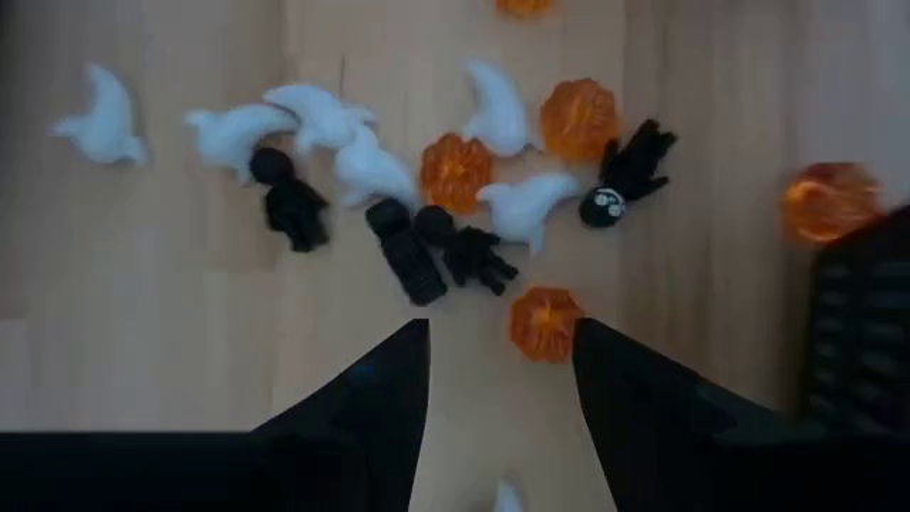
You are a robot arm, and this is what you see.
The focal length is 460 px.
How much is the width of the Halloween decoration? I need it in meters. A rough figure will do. 0.02 m
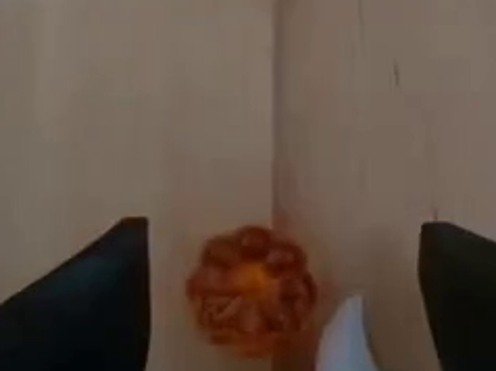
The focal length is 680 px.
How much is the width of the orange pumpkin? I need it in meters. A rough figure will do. 0.02 m
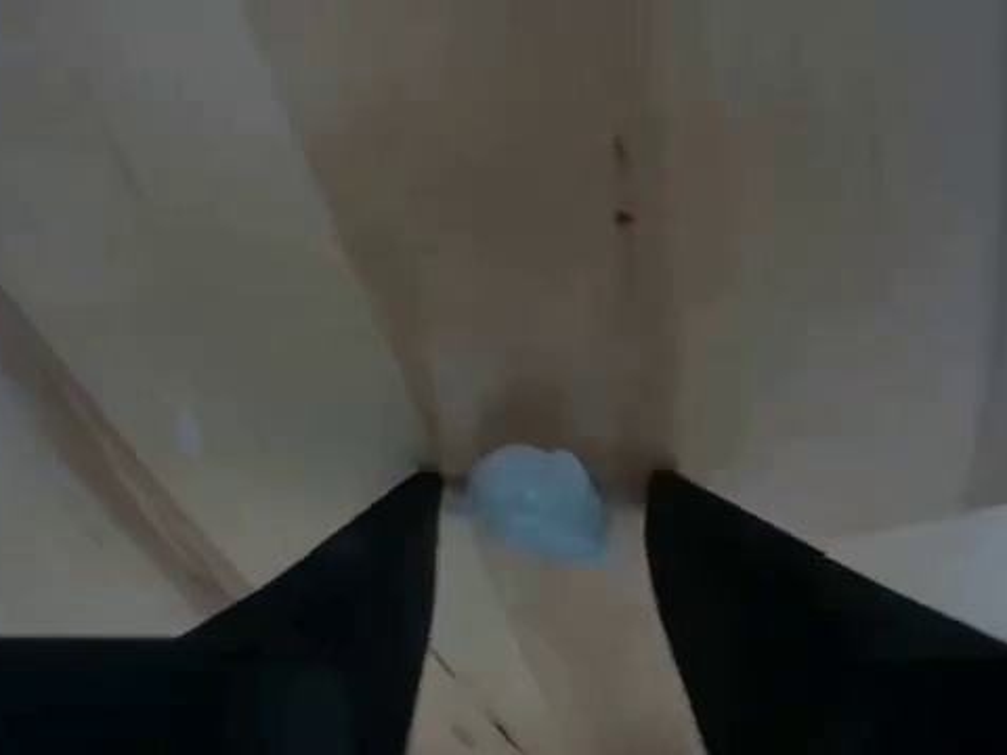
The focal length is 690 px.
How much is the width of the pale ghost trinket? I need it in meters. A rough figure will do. 0.02 m
